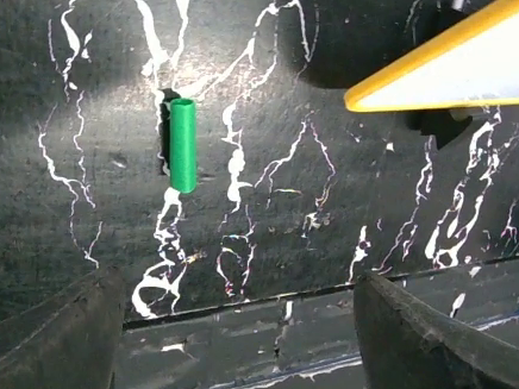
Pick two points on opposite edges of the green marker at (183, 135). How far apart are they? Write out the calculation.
Physical span: about 4.4 cm
Endpoints: (183, 98), (183, 193)
Apparent span = 193 - 98 = 95 px
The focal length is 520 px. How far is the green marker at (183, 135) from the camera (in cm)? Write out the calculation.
Depth = focal length * physical span / apparent span = 520 * 4.4 / 95 = 24.1 cm
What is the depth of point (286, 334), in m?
0.340
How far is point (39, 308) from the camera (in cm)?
11.0
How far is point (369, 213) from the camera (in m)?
0.317
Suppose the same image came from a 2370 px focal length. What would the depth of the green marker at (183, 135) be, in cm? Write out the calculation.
Depth = focal length * physical span / apparent span = 2370 * 4.4 / 95 = 109.8 cm
